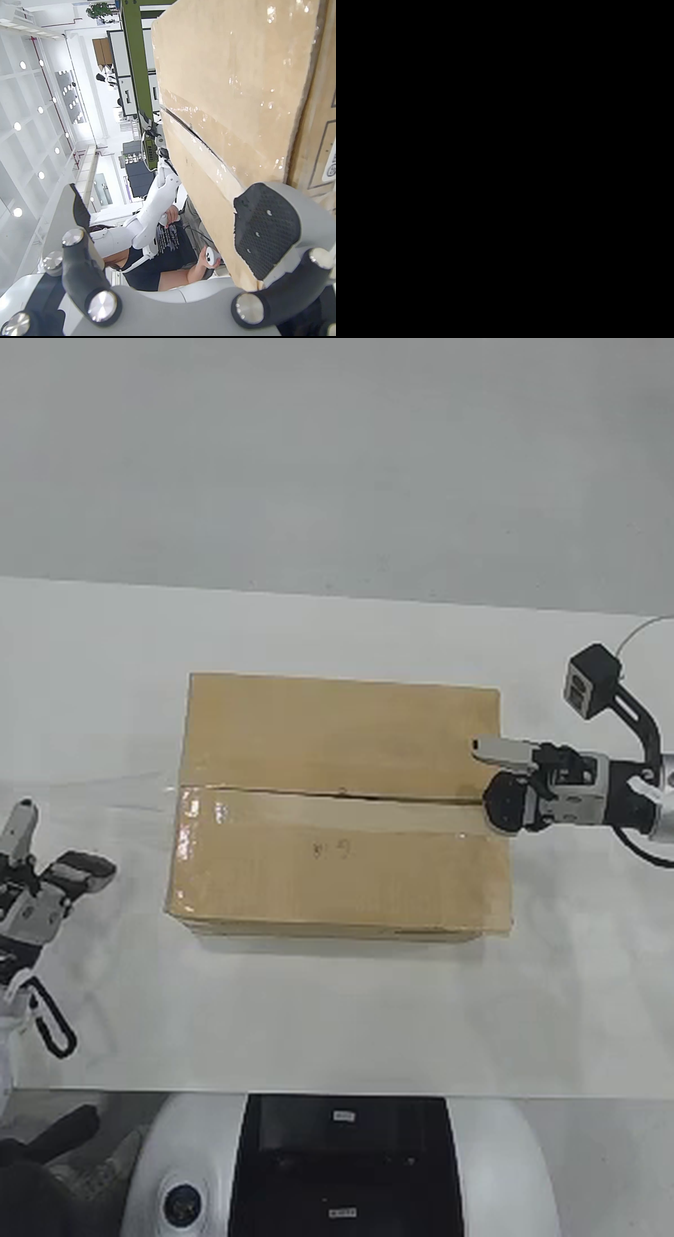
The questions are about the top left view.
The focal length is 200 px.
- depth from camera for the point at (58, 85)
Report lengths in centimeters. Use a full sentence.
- The z-distance from the camera to the point at (58, 85) is 665.4 cm.
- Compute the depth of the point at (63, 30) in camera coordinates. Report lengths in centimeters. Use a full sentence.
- The camera sees the point at (63, 30) at a depth of 612.7 cm.
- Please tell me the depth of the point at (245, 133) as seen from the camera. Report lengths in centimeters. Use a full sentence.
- The camera sees the point at (245, 133) at a depth of 10.5 cm.
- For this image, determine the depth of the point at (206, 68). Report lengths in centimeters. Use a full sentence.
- Relative to the camera, the point at (206, 68) sits at a depth of 13.8 cm.
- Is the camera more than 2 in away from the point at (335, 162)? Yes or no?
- yes
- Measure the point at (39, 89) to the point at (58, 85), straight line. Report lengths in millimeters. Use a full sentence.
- The straight-line distance between the point at (39, 89) and the point at (58, 85) is 589 mm.
